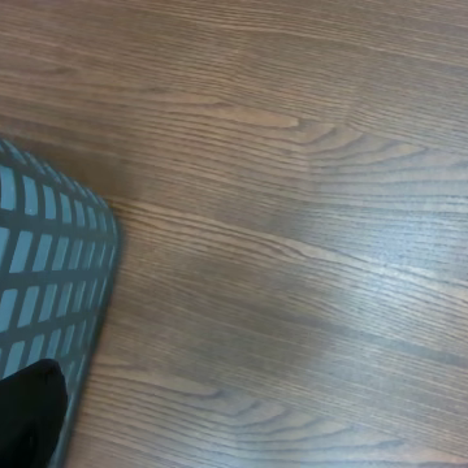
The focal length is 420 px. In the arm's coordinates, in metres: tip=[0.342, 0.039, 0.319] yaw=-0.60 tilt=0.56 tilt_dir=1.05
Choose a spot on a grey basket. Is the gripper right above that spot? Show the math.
Grey basket: at (12, 235)
Going straight down, the gripper lands at: (297, 301)
Gap right in the image ≈ -0.156 m
Gap up in the image ≈ 0.046 m
Image right, in the arm's axes = (cos(yaw), sin(yaw)) = (cos(-0.60), sin(-0.60)) = (0.825, -0.565)
Image up, in the arm's axes = (-sin(yaw), cos(yaw)) = (0.565, 0.825)
Move = gap right × image right + gap up × image up = -0.156 × (0.825, -0.565) + 0.046 × (0.565, 0.825) = (-0.103, 0.126) m
New position = tip + move = (0.342, 0.039) + (-0.103, 0.126) = (0.239, 0.165) m
Distance to move = √((-0.103)² + 0.126²) = 0.163 m
Lined up (within 0.02 m)? 0.163 ≥ 0.02, so no
